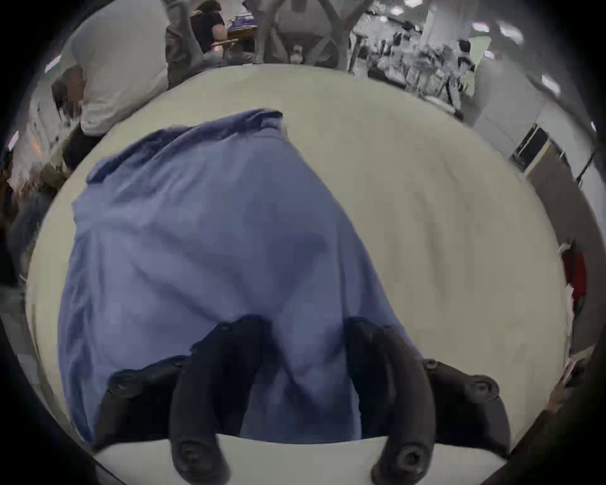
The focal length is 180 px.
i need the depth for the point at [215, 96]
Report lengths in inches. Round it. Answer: 7 inches
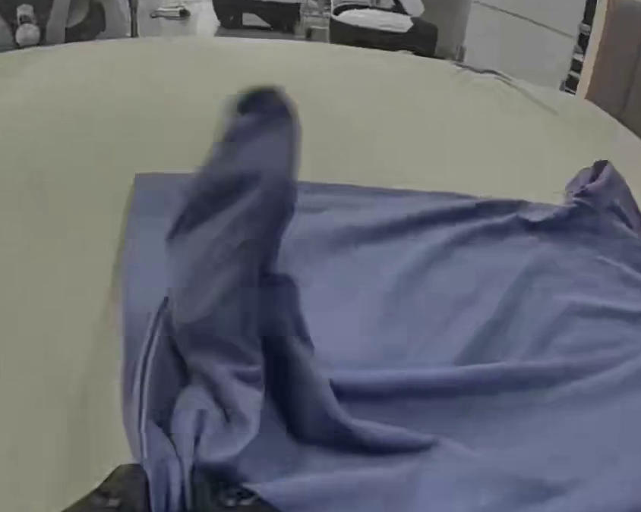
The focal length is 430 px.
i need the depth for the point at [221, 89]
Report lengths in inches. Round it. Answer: 22 inches
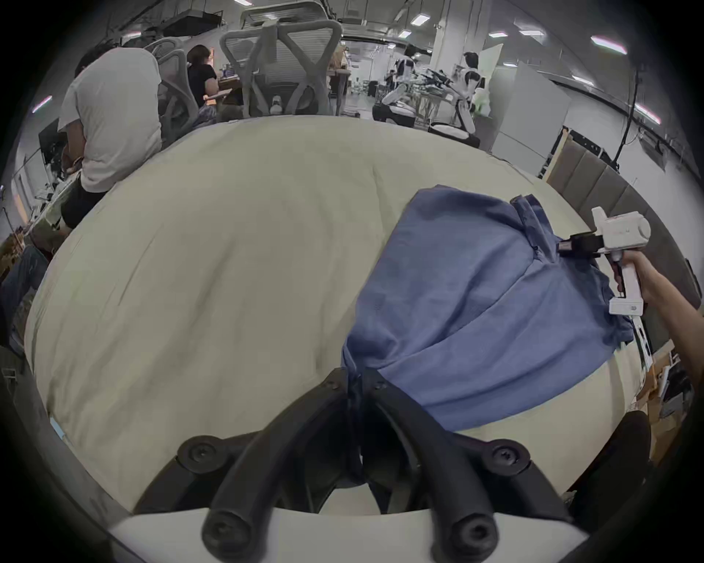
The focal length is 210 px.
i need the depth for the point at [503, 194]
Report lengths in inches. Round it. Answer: 17 inches
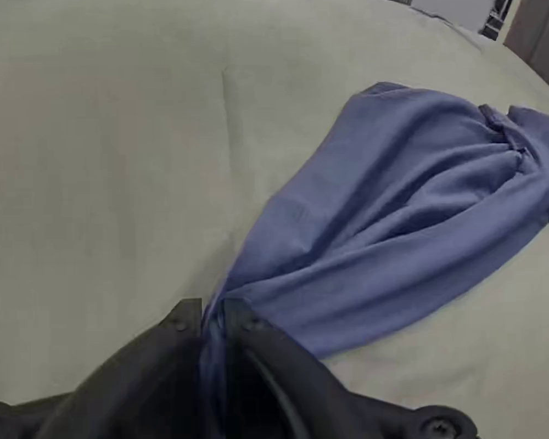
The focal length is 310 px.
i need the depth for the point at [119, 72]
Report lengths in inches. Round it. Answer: 10 inches
